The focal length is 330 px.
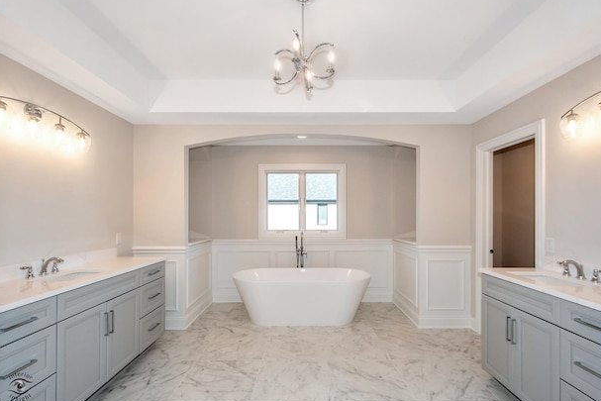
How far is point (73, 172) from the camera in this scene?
283cm

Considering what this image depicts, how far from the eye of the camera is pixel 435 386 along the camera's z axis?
256cm

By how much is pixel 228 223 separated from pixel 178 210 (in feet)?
4.09

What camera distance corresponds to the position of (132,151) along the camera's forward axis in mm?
3837

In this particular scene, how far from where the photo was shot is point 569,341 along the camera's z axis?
1.75 metres

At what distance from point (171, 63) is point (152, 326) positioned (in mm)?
2438

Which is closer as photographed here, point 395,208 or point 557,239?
point 557,239

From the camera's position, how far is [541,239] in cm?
258

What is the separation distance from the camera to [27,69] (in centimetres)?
234

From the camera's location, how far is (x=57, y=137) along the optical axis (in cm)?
259

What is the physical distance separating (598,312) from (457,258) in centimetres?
224

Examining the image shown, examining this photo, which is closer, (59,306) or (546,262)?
(59,306)

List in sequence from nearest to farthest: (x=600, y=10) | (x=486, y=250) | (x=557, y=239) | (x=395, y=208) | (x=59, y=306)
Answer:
(x=600, y=10)
(x=59, y=306)
(x=557, y=239)
(x=486, y=250)
(x=395, y=208)

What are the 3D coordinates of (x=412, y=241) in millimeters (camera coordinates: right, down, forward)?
(1507, 545, 4354)

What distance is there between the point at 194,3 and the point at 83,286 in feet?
6.50

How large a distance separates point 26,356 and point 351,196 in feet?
13.3

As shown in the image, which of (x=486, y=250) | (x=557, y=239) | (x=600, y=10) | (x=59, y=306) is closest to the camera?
(x=600, y=10)

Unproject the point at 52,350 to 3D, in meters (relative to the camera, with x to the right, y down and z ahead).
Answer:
(-1.43, 0.87, 1.93)

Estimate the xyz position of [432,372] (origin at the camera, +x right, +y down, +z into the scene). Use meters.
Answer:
(1.12, 1.47, 2.77)

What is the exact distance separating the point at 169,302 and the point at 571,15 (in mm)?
4282

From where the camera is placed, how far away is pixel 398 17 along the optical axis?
7.24 ft

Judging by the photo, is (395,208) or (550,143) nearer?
(550,143)

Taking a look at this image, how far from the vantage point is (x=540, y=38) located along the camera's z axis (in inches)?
81.6
